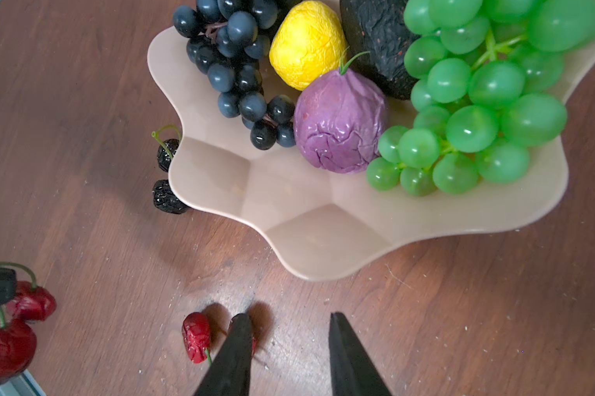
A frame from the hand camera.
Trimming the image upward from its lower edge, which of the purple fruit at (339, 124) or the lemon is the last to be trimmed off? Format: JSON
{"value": "the lemon"}
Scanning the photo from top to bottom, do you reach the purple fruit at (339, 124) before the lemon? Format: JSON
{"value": "no"}
